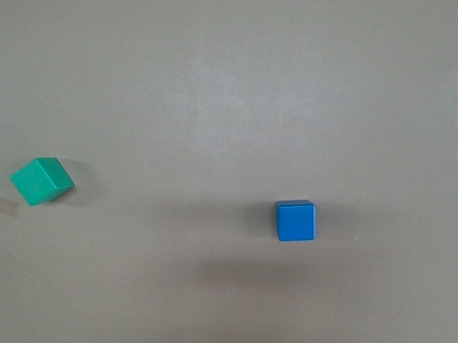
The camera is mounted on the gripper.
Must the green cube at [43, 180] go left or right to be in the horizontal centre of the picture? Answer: right
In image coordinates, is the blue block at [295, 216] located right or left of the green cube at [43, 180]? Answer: right
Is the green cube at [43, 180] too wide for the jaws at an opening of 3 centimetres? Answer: yes
